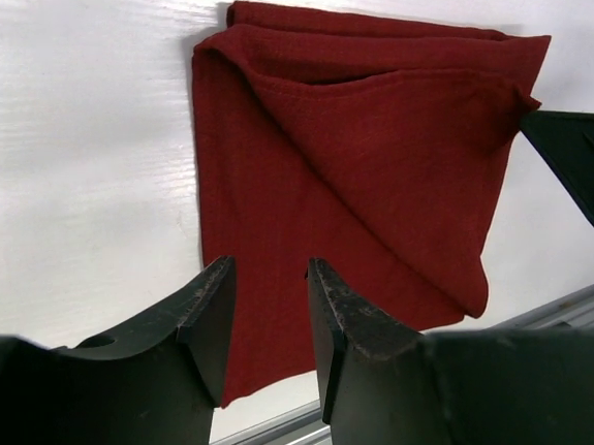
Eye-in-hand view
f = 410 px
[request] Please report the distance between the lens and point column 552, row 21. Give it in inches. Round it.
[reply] 12 in.
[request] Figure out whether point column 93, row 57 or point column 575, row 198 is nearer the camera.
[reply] Point column 93, row 57.
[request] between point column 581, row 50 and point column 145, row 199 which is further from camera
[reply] Point column 581, row 50.
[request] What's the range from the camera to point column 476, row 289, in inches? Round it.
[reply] 14 in.
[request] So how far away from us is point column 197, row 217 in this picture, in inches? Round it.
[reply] 9 in.
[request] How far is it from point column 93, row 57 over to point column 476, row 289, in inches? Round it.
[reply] 13 in.
